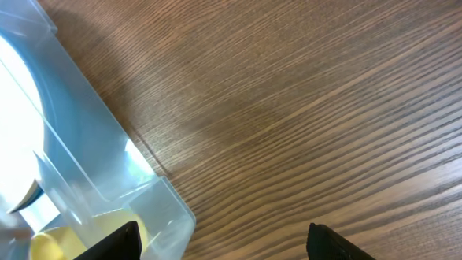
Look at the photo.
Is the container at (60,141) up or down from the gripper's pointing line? Down.
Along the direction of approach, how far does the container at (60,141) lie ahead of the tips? 0.151 m.
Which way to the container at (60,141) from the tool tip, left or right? Left.
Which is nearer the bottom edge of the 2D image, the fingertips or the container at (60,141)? The fingertips.
